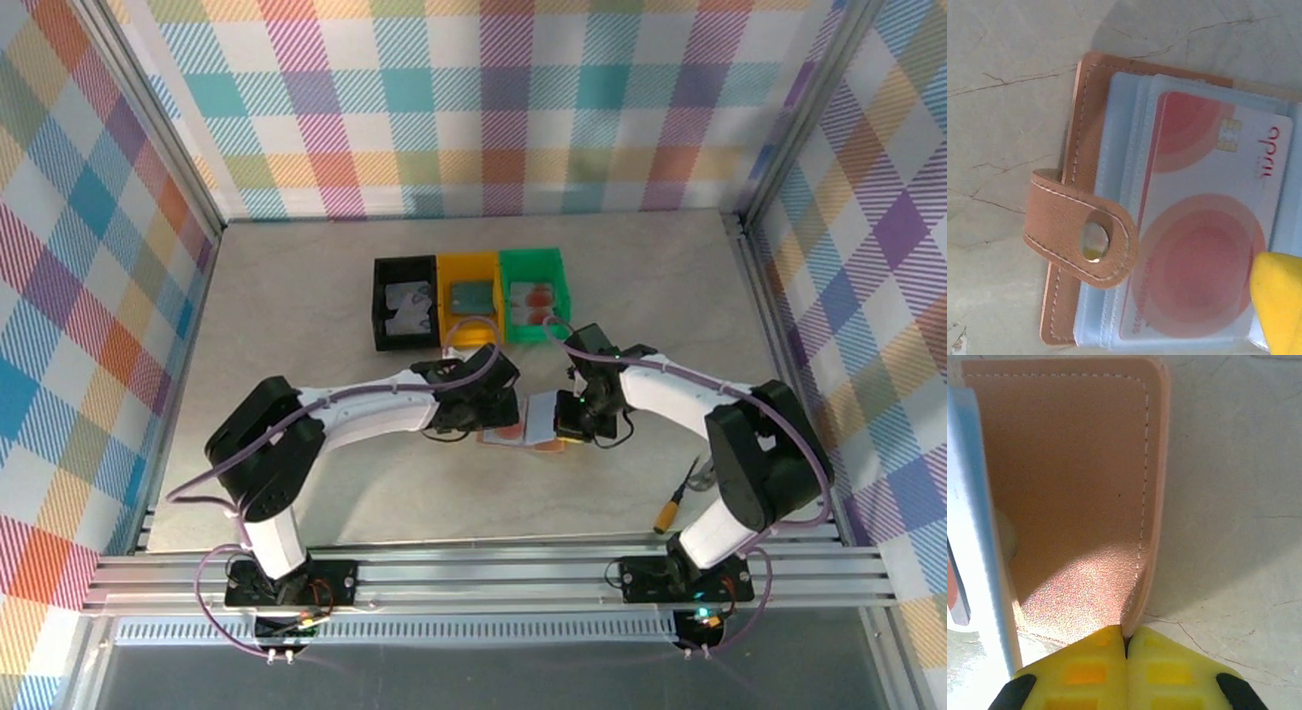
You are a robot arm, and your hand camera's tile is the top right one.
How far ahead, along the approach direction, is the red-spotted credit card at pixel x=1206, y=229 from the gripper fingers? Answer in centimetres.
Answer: 3.1 cm.
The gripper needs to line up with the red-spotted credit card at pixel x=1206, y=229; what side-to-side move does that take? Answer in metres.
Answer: 0.040 m to the right.
